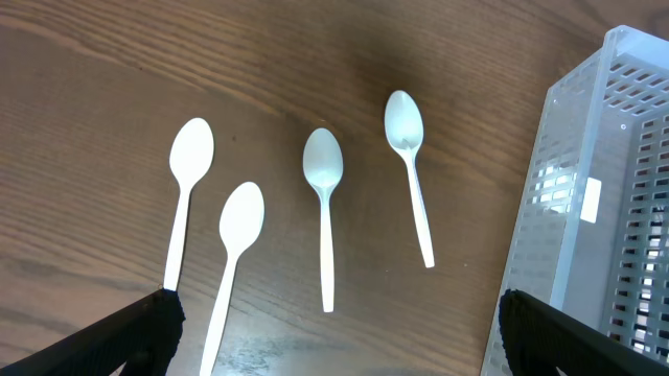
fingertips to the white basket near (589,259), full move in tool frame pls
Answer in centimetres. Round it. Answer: Right 25 cm, down 14 cm, forward 20 cm
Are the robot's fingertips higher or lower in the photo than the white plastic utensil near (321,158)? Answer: Lower
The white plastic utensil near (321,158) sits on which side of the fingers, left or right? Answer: Left
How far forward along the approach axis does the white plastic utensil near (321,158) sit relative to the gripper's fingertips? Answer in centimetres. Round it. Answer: 23 cm
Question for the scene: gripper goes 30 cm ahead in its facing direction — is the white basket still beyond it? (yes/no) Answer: No
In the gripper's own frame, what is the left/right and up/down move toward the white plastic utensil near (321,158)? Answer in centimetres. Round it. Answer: Left 1 cm, down 4 cm
